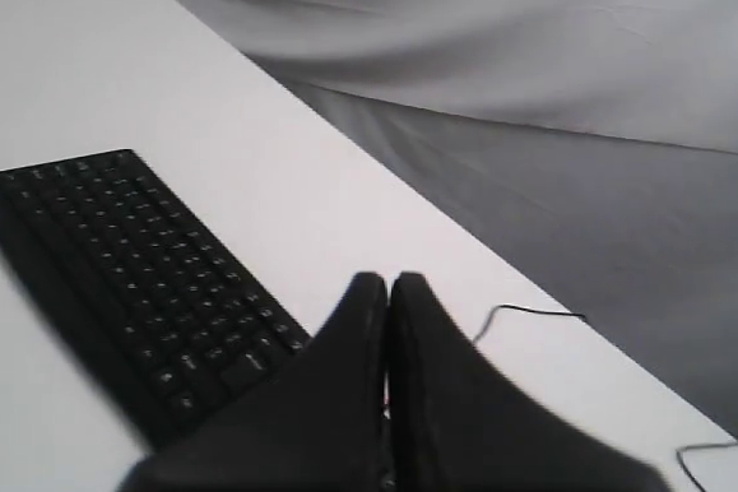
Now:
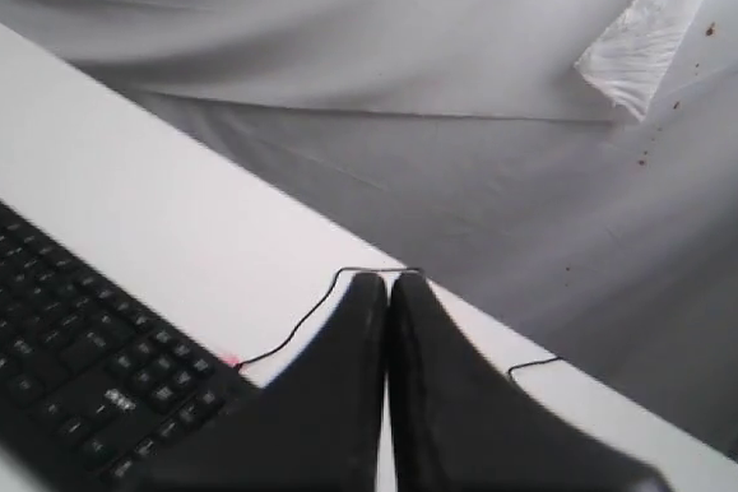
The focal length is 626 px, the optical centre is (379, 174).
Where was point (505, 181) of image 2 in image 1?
[690, 221]
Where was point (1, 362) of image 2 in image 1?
[149, 353]
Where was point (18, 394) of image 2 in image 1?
[161, 391]
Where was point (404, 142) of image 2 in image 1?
[575, 164]
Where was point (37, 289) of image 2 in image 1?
[193, 285]
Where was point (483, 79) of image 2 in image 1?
[677, 104]
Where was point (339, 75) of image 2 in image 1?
[512, 87]
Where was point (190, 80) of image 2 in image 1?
[363, 81]
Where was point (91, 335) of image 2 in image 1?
[234, 340]
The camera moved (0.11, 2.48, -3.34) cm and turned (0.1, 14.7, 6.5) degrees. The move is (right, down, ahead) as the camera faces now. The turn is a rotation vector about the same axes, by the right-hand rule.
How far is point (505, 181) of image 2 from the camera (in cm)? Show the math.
In image 1: (690, 221)
Lens distortion: small
Without the rotation = (690, 221) rotated by (-0.1, -14.7, -6.5) degrees = (512, 194)
Parallax in y = 194 - 181 = 13 px
Pixels from centre = 194 - 174 = 20 px
Depth = (focal length * move down - pixels from centre * move ahead) / parallax = (626 * 2.48 - 20 * (-3.34)) / 13 = (1552.48 - (-66.8)) / 13 = 1619.28 / 13 = 124.6 cm
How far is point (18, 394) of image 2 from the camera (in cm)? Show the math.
In image 1: (161, 391)
Lens distortion: small
Without the rotation = (161, 391) rotated by (-0.1, -14.7, -6.5) degrees = (-10, 457)
Parallax in y = 457 - 394 = 63 px
Pixels from centre = 457 - 174 = 283 px
Depth = (focal length * move down - pixels from centre * move ahead) / parallax = (626 * 2.48 - 283 * (-3.34)) / 63 = (1552.48 - (-945.22)) / 63 = 2497.7 / 63 = 39.6 cm
